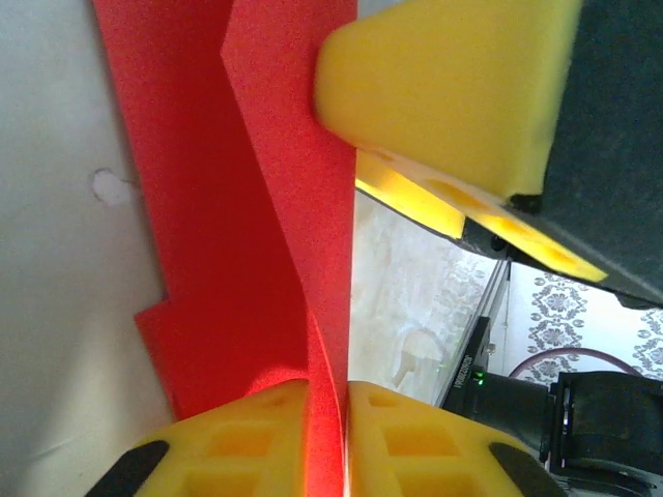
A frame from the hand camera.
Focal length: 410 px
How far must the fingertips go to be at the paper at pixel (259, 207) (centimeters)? It measures 4.8 cm.
